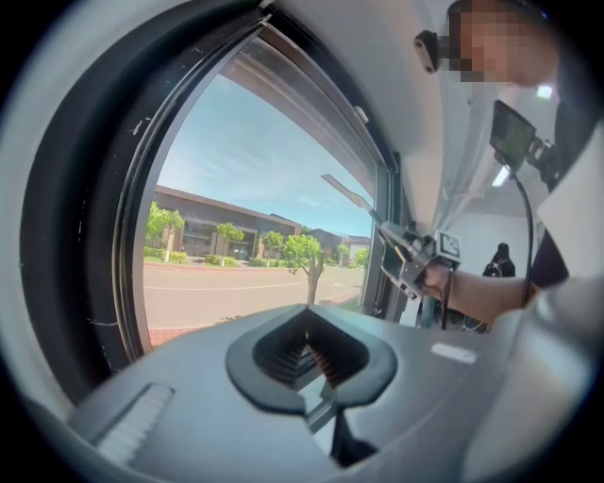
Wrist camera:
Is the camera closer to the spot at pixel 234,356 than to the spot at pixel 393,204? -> yes
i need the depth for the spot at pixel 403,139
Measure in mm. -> 548
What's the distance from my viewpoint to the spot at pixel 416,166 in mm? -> 715
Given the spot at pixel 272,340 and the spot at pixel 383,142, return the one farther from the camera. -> spot at pixel 383,142
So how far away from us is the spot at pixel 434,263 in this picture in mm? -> 224
